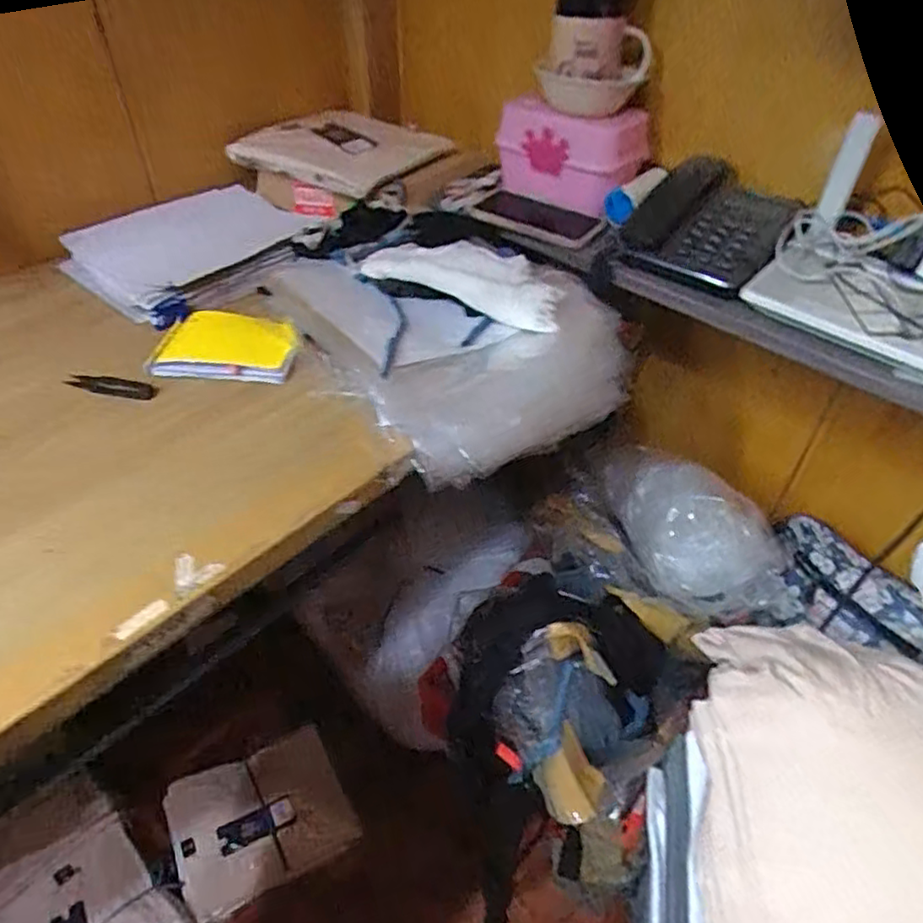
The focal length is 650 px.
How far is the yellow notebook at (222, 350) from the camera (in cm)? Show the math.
Opposite edges: (158, 342), (298, 349)
True span across the line of sight: about 15.1 cm
Apparent span = sqrt((298 - 158)^2 + (349 - 342)^2) = 140 px
Depth = focal length * true span / apparent span = 650 * 15.1 / 140 = 70.1 cm
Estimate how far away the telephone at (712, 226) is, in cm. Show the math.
Opposite edges: (650, 193), (770, 260)
True span across the line of sight: about 15.1 cm
Apparent span = sqrt((770 - 650)^2 + (260 - 193)^2) = 137 px
Depth = focal length * true span / apparent span = 650 * 15.1 / 137 = 71.6 cm
